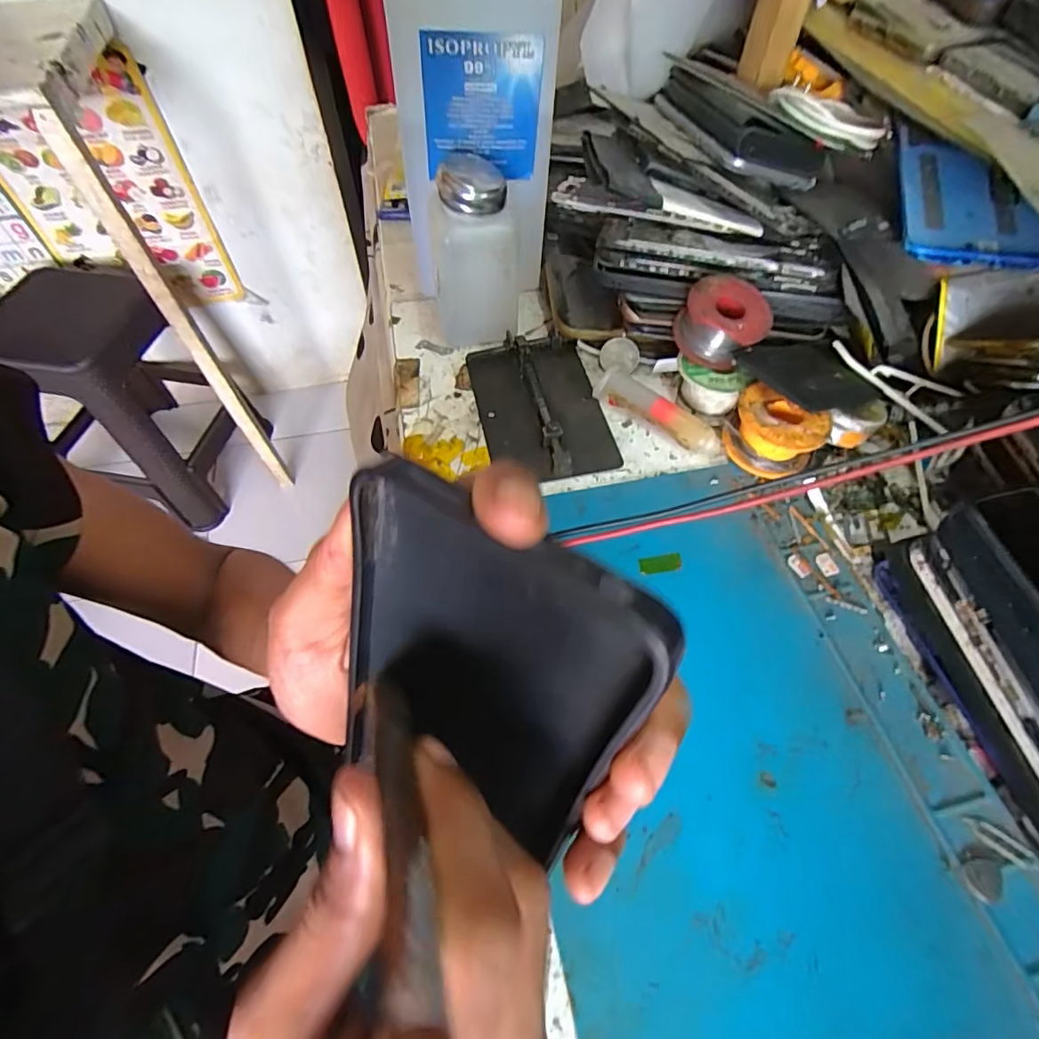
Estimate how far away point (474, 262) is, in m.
0.32
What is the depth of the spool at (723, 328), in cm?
33.2
